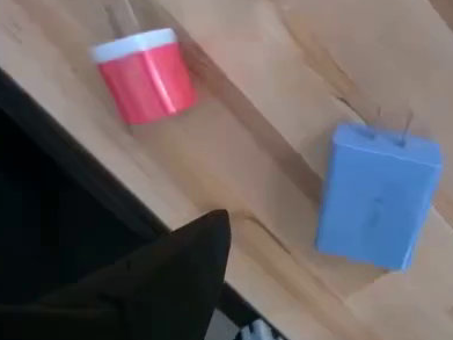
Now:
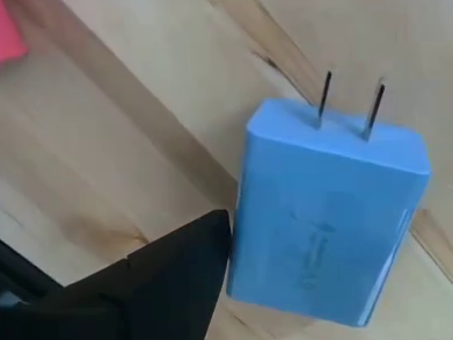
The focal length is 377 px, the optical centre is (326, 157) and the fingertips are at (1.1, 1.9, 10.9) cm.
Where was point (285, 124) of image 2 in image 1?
[354, 138]
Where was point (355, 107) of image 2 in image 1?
[395, 126]
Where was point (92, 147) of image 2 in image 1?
[228, 159]
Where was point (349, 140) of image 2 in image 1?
[392, 147]
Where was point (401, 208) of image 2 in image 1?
[426, 189]
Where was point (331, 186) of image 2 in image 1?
[384, 173]
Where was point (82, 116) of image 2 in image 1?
[225, 138]
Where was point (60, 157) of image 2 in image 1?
[208, 166]
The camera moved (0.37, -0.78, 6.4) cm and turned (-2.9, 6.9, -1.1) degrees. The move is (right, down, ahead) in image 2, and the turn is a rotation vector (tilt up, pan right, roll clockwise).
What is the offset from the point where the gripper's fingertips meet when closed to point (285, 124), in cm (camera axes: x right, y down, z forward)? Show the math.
Match in image 1: (354, 138)
Lens distortion: small
Corrected for the turn = (354, 138) rotated by (2.9, -6.9, 1.1) degrees = (309, 119)
Shift in x = 309 − 285 = 24 px
Pixels from centre = 309 − 326 = -17 px
Depth = (focal length × move right − pixels from centre × move ahead) ÷ shift = (377 × 0.37 − (-17) × 6.4) ÷ 24 = (139.49 − (-108.8)) ÷ 24 = 248.29 ÷ 24 = 10.3 cm
Right of the camera = (x − centre x) × depth ÷ focal length = (285 − 326) × 10.3 ÷ 377 = -1.1 cm
Down from the camera = (y − centre y) × depth ÷ focal length = (124 − 157) × 10.3 ÷ 377 = -0.9 cm
Offset = (right, down, depth) − fingertips = (-1.1, -0.9, 10.3) − (1.1, 1.9, 10.9) = (-2.2, -2.8, -0.6) cm
Between the fingers? no
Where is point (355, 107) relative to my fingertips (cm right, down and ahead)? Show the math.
Match in image 1: (395, 126)
Lens distortion: small
Corrected for the turn = (395, 126) rotated by (2.9, -6.9, 1.1) degrees = (350, 108)
Shift in x = 350 − 355 = -5 px, too small to triangulate
Depth ≈ 11.2 cm
Right of the camera = (x − centre x) × depth ÷ focal length = (355 − 326) × 11.2 ÷ 377 = 0.9 cm
Down from the camera = (y − centre y) × depth ÷ focal length = (107 − 157) × 11.2 ÷ 377 = -1.5 cm
Offset = (right, down, depth) − fingertips = (0.9, -1.5, 11.2) − (1.1, 1.9, 10.9) = (-0.2, -3.4, 0.3) cm
Between the fingers? no
